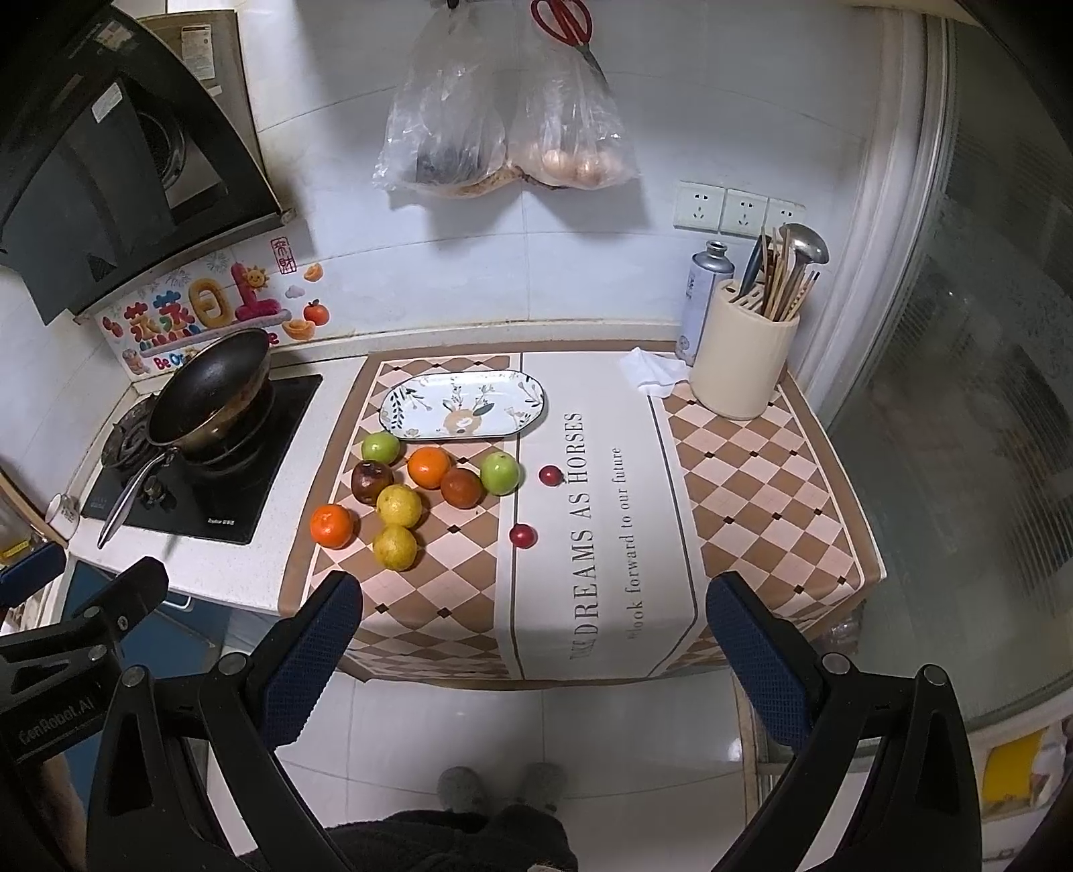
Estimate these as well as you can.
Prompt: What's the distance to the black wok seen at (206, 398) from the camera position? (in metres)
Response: 0.66 m

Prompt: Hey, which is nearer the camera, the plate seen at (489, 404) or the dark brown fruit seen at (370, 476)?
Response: the dark brown fruit

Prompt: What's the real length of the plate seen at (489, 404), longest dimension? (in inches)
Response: 11 in

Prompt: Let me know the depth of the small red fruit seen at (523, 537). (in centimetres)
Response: 52 cm

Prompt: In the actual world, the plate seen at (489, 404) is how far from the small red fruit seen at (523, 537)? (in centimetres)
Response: 26 cm

